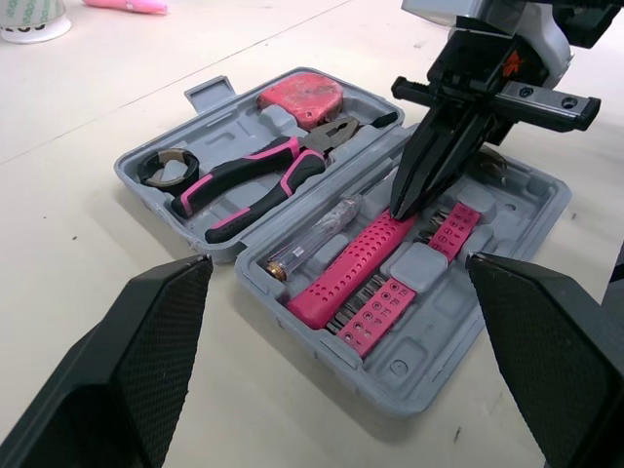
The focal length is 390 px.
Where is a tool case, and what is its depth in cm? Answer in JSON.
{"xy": [402, 375], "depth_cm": 17.7}
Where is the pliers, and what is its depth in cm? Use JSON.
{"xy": [304, 155], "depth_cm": 26.7}
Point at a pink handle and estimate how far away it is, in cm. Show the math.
Pixel: (317, 302)
Edge pixels: (342, 253), (366, 277)
Size in the image = sqrt((366 - 342)^2 + (277 - 253)^2) = 34 px
Real size ≈ 1.8 cm
Distance from the camera = focal length * real size / size in the image = 390 * 1.8 / 34 = 20.6 cm
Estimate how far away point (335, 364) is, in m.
0.17
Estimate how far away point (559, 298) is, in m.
0.07
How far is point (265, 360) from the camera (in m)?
0.19
